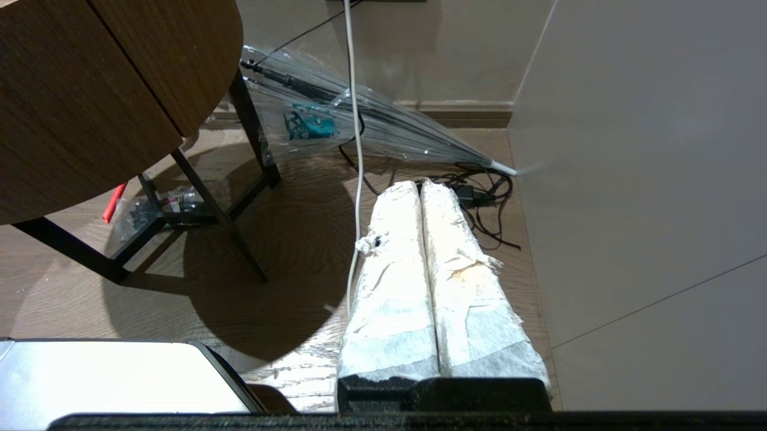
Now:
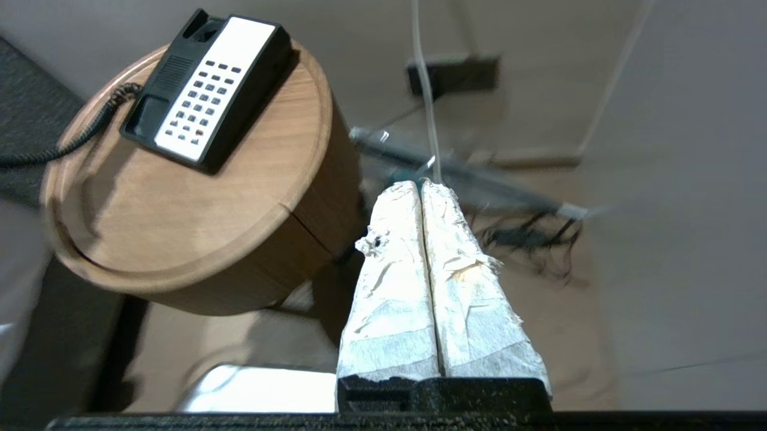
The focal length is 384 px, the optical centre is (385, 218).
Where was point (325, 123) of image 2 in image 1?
out of view
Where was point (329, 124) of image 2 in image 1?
out of view
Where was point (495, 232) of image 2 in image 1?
hidden
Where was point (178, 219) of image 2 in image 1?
out of view
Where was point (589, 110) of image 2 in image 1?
[525, 44]
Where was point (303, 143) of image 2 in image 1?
out of view
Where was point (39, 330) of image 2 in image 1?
out of view
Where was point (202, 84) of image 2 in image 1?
out of view
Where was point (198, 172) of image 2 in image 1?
out of view
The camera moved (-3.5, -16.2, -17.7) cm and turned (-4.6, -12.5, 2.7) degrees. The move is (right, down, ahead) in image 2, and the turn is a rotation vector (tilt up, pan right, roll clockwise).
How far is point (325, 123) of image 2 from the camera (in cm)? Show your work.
In image 1: out of view, so can't triangulate
Estimated depth ≈ 41.9 cm
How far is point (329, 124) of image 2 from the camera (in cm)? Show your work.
In image 1: out of view, so can't triangulate
Estimated depth ≈ 41.8 cm
